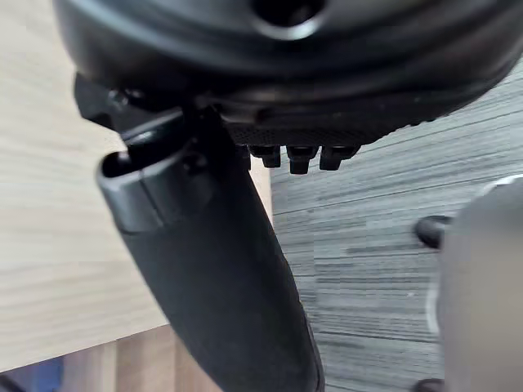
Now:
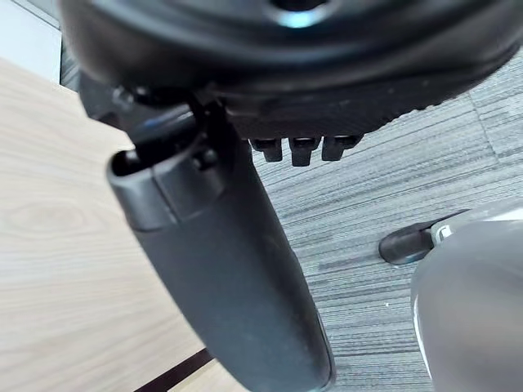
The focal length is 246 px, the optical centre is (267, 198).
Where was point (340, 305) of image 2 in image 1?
[362, 288]
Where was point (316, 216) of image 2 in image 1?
[352, 202]
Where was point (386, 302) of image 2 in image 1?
[410, 292]
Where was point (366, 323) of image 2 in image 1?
[387, 309]
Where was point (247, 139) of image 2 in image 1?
on the gripper
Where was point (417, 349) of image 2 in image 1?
[434, 341]
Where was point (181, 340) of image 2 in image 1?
hidden
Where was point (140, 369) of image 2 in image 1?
hidden
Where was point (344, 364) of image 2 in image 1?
[358, 344]
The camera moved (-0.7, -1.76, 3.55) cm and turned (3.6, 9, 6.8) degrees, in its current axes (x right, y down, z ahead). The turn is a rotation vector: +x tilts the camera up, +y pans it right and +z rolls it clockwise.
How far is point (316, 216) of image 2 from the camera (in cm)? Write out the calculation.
Same point in image 1: (352, 202)
Lens distortion: small
Without the rotation = (352, 202) rotated by (-3.6, -9, -6.8) degrees = (312, 210)
Shift in y = 210 - 216 = -6 px, too small to triangulate
Depth ~ 60.6 cm
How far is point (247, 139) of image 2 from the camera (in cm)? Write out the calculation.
Same point in image 1: it moves with the camera, so can't triangulate
Depth ~ 7.4 cm
